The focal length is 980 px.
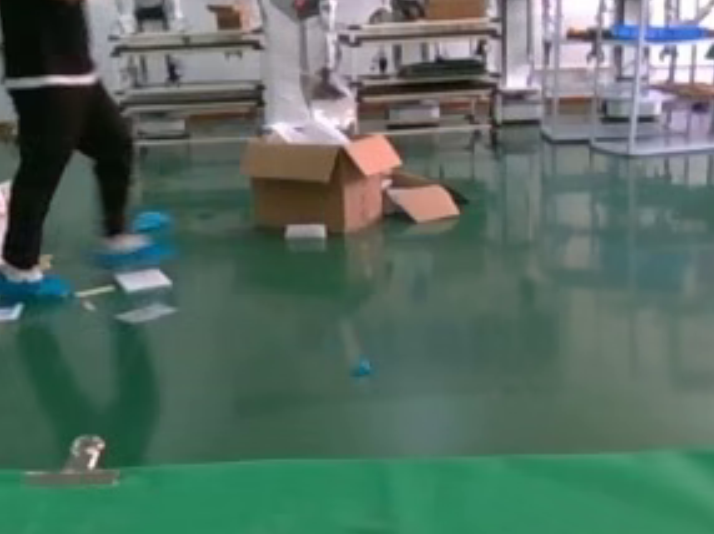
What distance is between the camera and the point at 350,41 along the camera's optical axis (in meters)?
6.636

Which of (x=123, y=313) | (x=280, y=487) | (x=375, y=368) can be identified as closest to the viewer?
(x=280, y=487)

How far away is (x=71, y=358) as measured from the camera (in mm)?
3280

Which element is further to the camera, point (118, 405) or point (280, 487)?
point (118, 405)

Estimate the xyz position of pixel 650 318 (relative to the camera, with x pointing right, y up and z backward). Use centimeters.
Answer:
(106.3, -18.8, -358.4)

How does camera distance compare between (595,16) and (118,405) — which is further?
(595,16)

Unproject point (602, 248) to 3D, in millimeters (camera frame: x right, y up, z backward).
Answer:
(1097, 81, -4421)

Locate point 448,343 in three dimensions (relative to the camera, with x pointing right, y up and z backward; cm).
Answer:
(31.2, -26.5, -338.6)

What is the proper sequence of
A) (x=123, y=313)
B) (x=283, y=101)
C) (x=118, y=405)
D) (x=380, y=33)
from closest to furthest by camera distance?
1. (x=118, y=405)
2. (x=123, y=313)
3. (x=283, y=101)
4. (x=380, y=33)

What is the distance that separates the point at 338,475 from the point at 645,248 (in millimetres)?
3911

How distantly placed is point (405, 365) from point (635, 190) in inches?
106.39

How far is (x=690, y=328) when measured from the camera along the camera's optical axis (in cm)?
350.0

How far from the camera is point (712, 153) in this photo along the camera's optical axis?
251.84 inches

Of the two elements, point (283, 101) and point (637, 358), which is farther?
point (283, 101)

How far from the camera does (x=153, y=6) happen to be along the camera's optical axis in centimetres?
710.2

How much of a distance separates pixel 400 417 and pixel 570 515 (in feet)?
7.117

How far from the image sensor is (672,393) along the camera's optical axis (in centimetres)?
299.8

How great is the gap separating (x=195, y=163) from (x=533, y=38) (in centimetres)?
259.0

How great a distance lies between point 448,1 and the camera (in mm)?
6951

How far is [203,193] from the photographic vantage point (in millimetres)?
5634

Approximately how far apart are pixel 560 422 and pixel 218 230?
250.1 cm

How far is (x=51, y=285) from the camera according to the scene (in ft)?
12.630

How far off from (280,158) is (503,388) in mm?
1817
